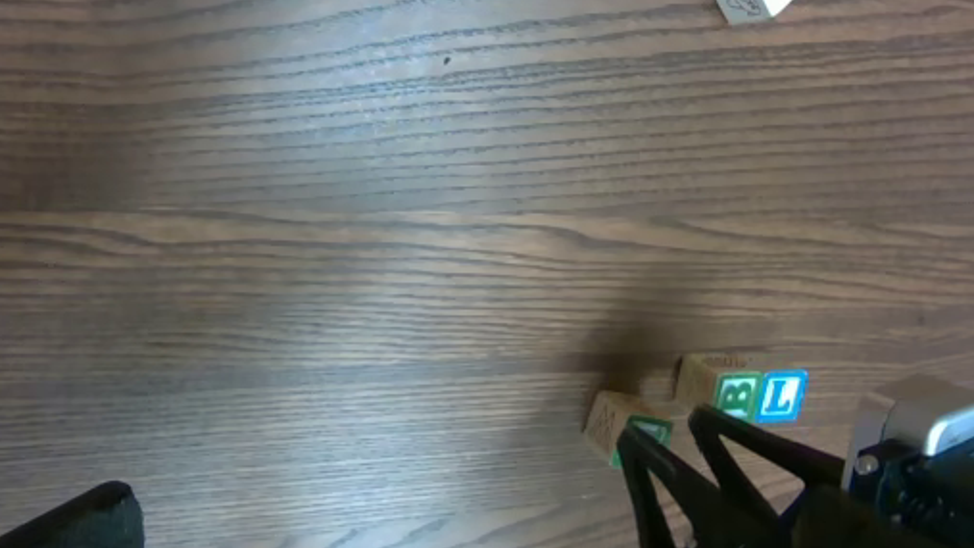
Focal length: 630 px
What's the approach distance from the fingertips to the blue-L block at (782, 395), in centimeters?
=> 21
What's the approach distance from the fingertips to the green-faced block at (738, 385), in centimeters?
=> 20
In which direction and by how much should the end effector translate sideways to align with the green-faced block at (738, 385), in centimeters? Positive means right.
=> 15
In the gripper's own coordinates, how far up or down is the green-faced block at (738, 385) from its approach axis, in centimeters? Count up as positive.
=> -11
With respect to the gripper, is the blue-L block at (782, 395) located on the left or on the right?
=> right
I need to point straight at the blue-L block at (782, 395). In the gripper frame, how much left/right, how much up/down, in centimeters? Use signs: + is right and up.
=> 18, -12
